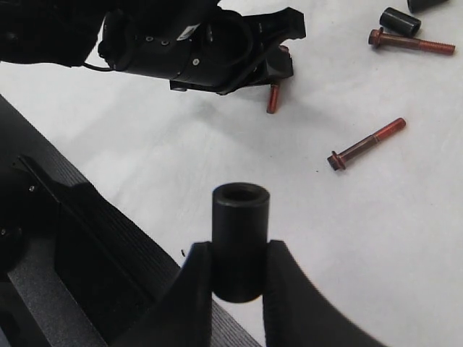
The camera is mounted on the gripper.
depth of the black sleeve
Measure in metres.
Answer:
0.102 metres
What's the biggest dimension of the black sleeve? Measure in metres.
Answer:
0.037 metres
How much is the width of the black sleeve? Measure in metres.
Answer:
0.017 metres
